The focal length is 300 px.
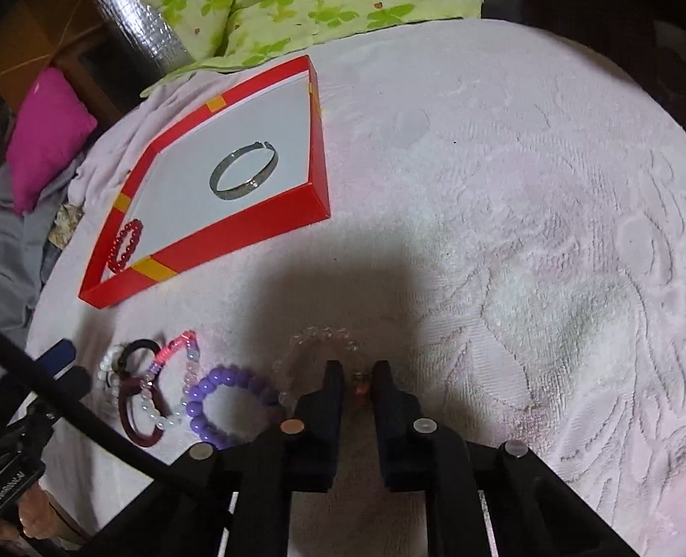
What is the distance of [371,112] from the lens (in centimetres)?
22.4

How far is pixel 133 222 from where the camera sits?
0.26 meters

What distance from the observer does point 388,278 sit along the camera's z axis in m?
0.15

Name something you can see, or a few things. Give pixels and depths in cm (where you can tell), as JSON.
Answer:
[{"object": "red tray", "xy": [251, 237], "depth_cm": 18.0}, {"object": "magenta cushion", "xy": [49, 135]}, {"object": "pink-and-clear bead strand", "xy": [181, 342]}, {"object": "purple bead bracelet", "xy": [223, 409]}, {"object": "clear pink bead bracelet", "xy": [319, 338]}, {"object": "pink cloth", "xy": [517, 193], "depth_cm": 14.8}]

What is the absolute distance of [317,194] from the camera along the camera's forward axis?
0.16m

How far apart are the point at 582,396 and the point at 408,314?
0.09 m

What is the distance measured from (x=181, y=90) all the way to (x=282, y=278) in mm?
526

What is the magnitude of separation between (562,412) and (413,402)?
0.224 ft

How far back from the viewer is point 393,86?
24.2 centimetres

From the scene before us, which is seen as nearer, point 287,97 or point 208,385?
point 208,385

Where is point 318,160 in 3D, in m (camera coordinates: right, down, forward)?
(-0.016, -0.075, 0.179)

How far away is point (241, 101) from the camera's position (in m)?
0.32

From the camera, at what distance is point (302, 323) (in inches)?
5.82

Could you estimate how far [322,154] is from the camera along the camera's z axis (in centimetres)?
19.7

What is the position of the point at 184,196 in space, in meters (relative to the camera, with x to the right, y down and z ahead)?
(-0.151, -0.079, 0.248)

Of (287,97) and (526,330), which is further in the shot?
(287,97)

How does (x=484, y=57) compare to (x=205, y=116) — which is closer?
(x=484, y=57)

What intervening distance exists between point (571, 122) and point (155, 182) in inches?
17.44
